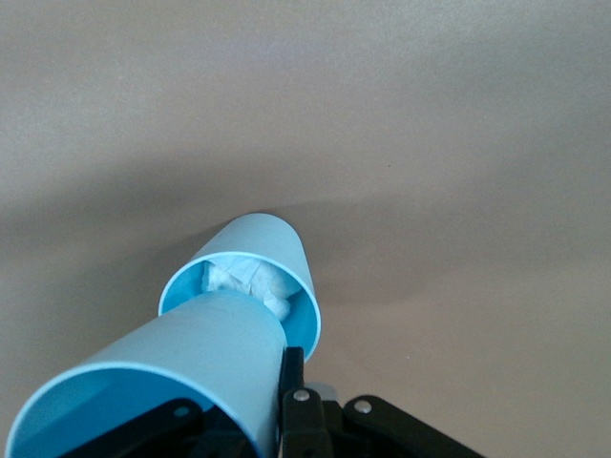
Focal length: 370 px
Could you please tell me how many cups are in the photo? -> There are two cups.
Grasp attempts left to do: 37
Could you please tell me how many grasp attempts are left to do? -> 37 grasp attempts
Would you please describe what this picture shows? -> A black gripper is holding a light blue cup near another light blue cup with crumpled white material inside, over a plain greyish surface.
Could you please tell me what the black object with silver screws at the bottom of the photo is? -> It is a gripper.
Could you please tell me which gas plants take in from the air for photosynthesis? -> Plants take in carbon dioxide for photosynthesis.
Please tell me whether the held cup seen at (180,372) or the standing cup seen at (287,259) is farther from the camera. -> The standing cup
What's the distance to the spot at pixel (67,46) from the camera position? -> Around 19.9 cm
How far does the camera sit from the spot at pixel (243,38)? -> Around 20.0 cm
